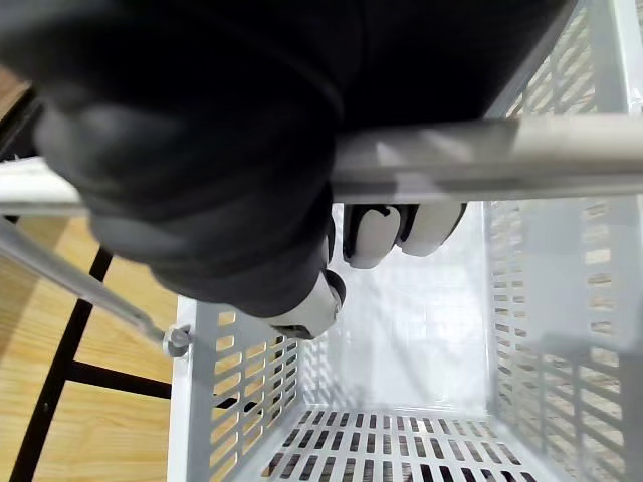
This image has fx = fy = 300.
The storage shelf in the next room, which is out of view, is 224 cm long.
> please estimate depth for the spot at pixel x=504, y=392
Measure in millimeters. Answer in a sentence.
I'd estimate 293 millimeters.
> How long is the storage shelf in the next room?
224 cm long
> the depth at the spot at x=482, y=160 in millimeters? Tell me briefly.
Approximately 57 millimeters.
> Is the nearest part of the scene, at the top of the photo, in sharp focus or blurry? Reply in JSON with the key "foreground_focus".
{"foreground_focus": "blurry"}
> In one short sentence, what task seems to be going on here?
A black and white gripper or gloved hand seems to be reaching toward a plastic basket, perhaps to take hold of it.
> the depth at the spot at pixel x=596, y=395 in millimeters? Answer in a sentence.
It's about 182 millimeters away.
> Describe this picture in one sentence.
A dark, blurry gripper or gloved hand with white fingertips is over a white slotted plastic basket, with a pale bar running across the view and a wood-look surface to the left.
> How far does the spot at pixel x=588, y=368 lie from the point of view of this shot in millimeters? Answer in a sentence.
It's about 188 millimeters away.
